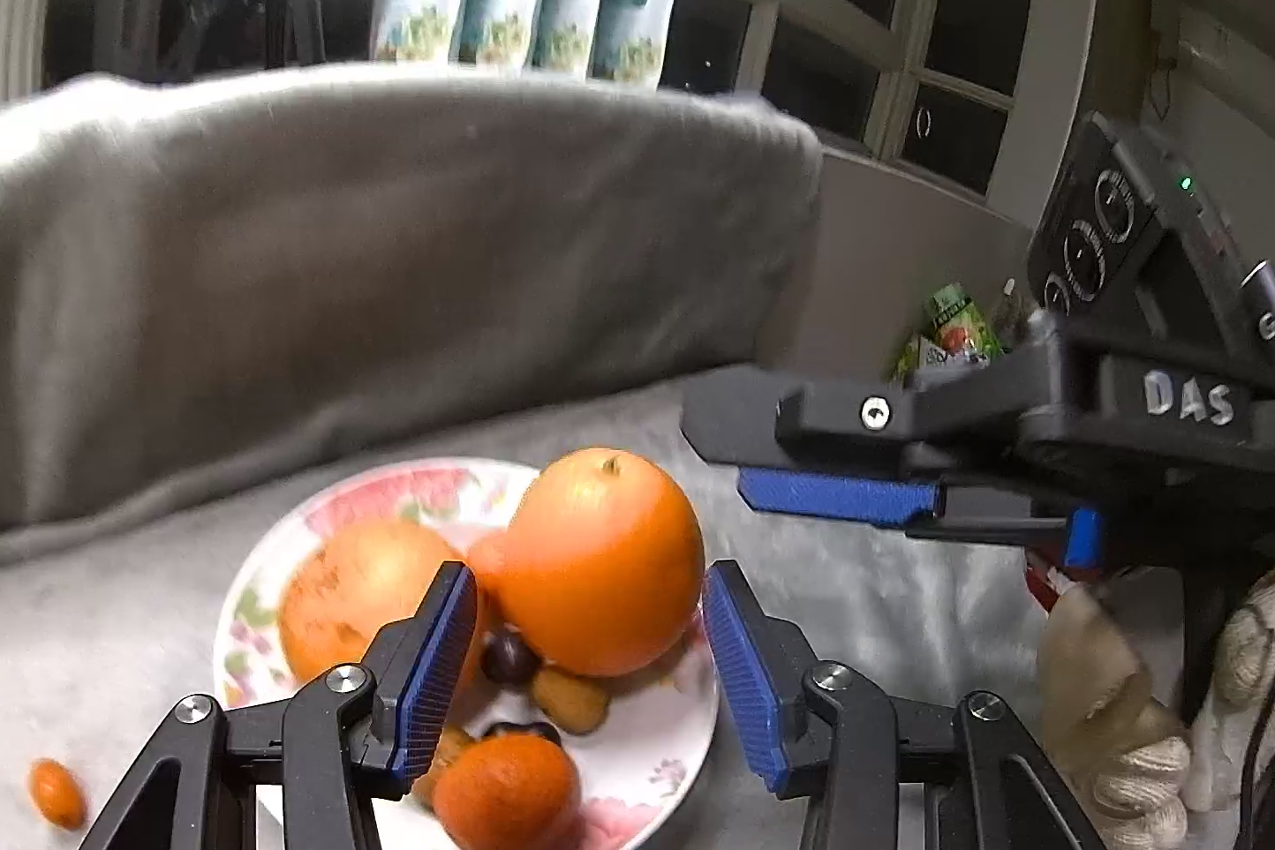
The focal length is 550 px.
- the grey blanket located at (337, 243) camera distance (cm): 20.8
- the big orange located at (603, 561) width estimate (cm): 6.8
- depth order the big orange located at (603, 561) vs the dark plum - farther: dark plum
- the plate depth from viewpoint (cm): 13.6
- foreground pick, the paler orange located at (357, 598) vs the mandarin: mandarin
- viewer distance to the small brownish fruit (cm): 16.6
